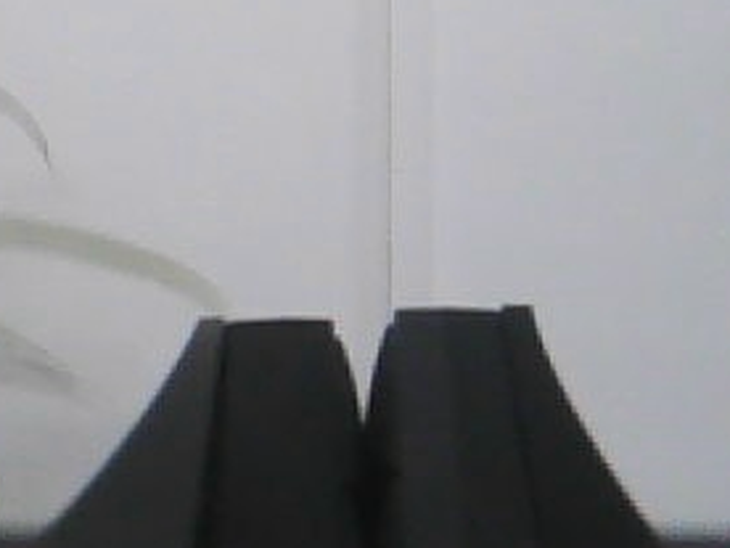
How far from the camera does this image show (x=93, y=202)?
2.679 ft

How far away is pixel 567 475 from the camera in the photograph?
9.5 centimetres

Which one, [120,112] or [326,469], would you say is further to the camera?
[120,112]

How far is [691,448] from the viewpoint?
0.855m

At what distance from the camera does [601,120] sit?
809 millimetres

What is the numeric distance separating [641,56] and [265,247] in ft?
0.860

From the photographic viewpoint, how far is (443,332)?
4.27 inches

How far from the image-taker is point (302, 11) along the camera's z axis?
79.2 centimetres

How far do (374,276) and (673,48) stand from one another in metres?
0.234

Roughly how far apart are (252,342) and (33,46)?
2.375 ft

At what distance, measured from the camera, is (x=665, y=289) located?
32.81 inches

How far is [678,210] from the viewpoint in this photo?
0.822 metres

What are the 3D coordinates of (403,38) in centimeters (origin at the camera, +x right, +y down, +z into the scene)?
(2.4, -14.5, 79.5)

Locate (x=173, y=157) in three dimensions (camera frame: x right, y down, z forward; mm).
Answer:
(-119, -72, 811)

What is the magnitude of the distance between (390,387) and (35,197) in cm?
74.4

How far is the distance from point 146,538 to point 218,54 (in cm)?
73.0

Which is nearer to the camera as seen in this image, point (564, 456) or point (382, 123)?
point (564, 456)

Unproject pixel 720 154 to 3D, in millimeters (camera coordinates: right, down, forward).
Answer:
(221, -74, 815)

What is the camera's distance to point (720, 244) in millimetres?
827

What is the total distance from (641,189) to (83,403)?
1.230 ft

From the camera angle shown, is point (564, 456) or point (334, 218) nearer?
point (564, 456)
